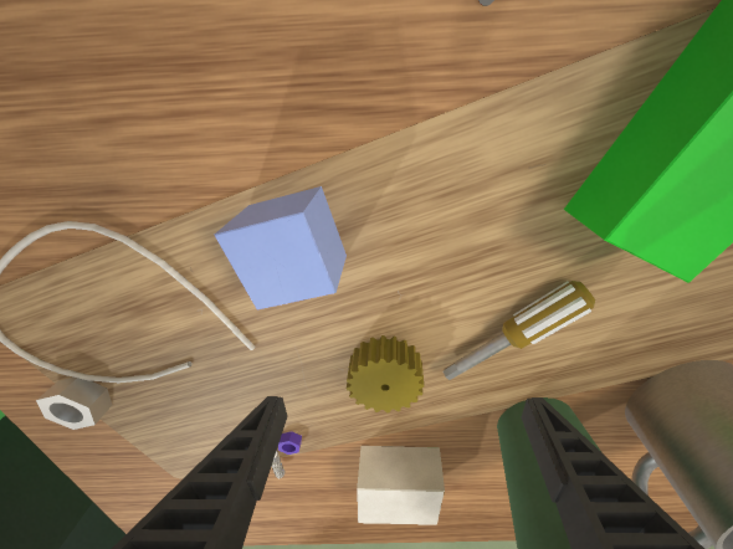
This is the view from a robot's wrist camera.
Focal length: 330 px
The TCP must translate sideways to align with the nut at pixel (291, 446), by 8.7 centimeters left.
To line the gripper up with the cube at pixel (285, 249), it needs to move 4.9 centimeters left.
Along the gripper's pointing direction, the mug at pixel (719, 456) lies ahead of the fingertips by 1.8 centimeters.
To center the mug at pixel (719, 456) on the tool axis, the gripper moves 17.4 centimeters right and 6.2 centimeters down.
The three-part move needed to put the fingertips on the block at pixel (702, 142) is 10.2 centimeters right, 9.4 centimeters up and 3.6 centimeters forward.
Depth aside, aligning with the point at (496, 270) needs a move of 5.3 centimeters right and 2.2 centimeters up.
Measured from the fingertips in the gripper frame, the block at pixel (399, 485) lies 0.0 centimeters left, 14.4 centimeters down and 4.4 centimeters forward.
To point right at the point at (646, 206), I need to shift 9.2 centimeters right and 7.1 centimeters up.
